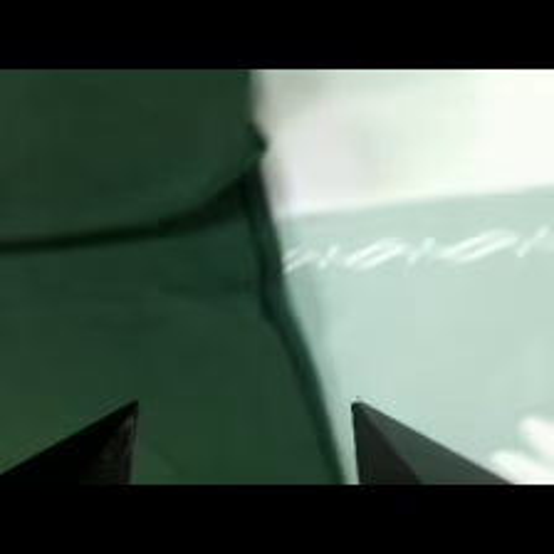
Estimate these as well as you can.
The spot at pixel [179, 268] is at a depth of 25.9cm.
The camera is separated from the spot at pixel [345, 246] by 21.9cm.
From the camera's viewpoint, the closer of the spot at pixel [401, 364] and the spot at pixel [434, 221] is the spot at pixel [434, 221].
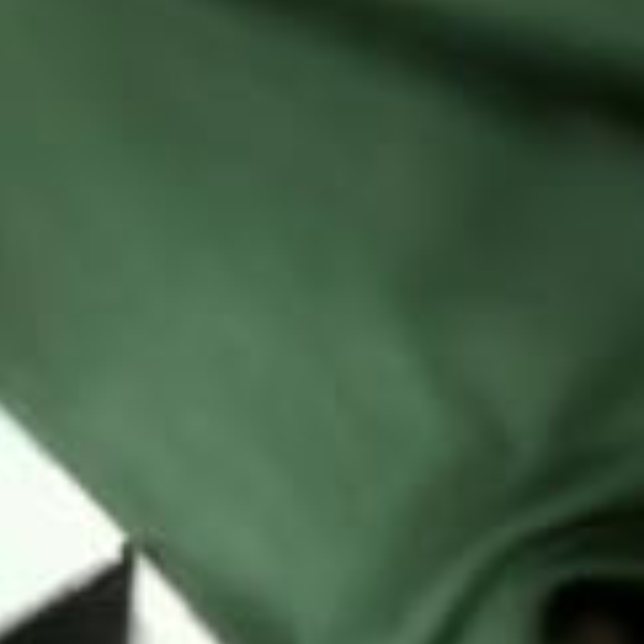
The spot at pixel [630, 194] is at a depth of 14.1cm.
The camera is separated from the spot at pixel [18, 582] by 27.4cm.
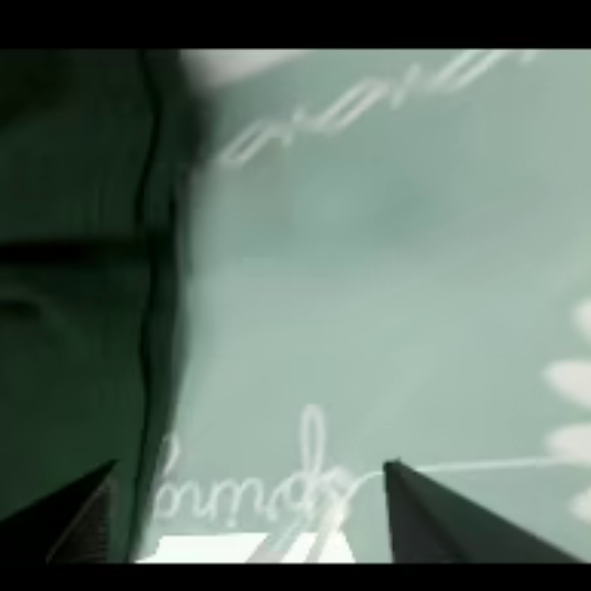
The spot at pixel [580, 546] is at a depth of 22.6cm.
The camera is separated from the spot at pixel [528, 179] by 19.7cm.
